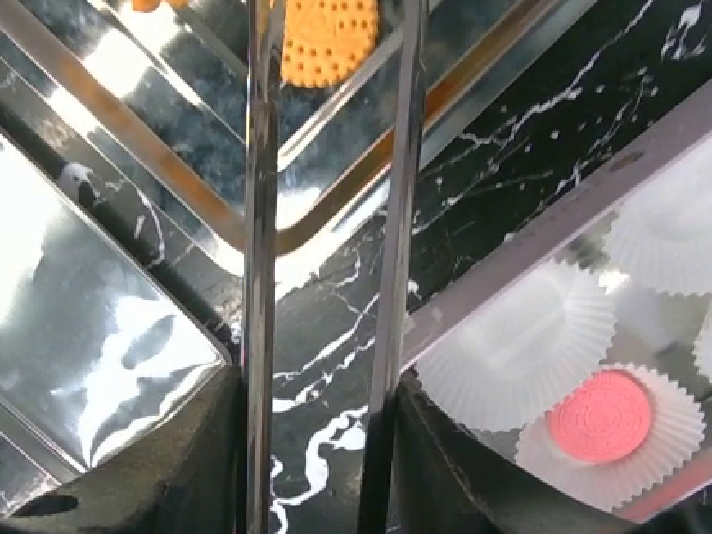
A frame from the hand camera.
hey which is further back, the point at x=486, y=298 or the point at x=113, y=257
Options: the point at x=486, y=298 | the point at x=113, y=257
the point at x=113, y=257
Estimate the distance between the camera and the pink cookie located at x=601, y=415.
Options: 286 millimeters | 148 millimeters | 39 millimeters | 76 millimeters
286 millimeters
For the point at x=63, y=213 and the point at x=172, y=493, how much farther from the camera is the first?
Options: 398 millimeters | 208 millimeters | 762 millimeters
208 millimeters
